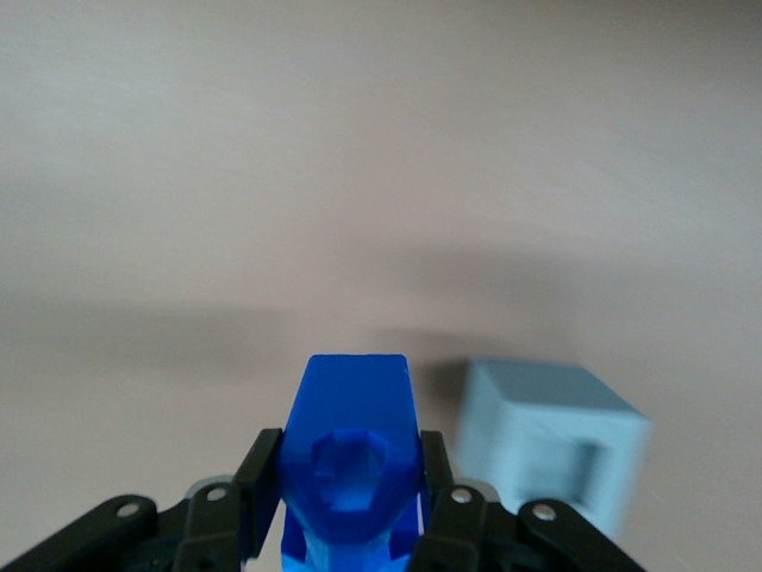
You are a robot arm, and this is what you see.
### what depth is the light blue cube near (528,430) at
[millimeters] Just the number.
288

